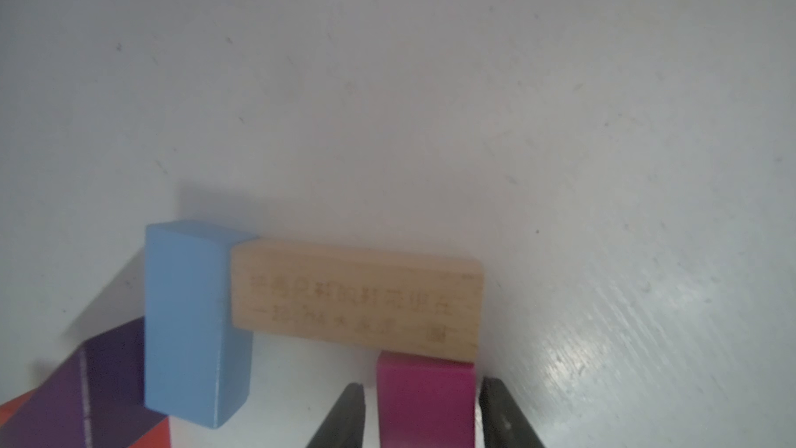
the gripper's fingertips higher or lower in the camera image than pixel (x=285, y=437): higher
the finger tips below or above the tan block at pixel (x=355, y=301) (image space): below
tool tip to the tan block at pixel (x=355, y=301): 4 centimeters
